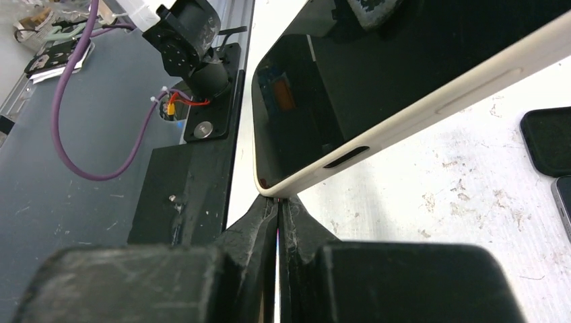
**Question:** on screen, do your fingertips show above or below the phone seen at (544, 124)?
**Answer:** below

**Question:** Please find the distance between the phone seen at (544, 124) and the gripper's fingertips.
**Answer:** 12.5 inches

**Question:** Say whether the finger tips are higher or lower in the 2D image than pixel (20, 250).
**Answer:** higher

